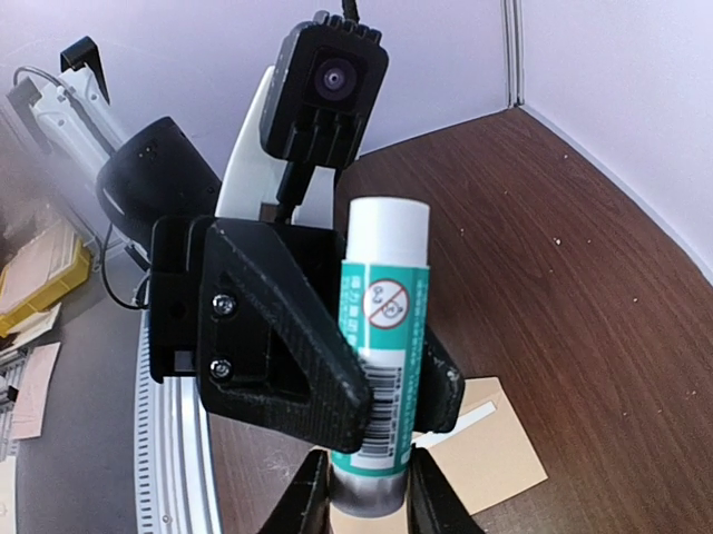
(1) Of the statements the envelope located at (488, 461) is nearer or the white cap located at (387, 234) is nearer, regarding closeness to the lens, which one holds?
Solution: the white cap is nearer
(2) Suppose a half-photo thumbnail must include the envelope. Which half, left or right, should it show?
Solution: right
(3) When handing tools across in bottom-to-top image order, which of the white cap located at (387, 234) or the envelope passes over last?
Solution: the white cap
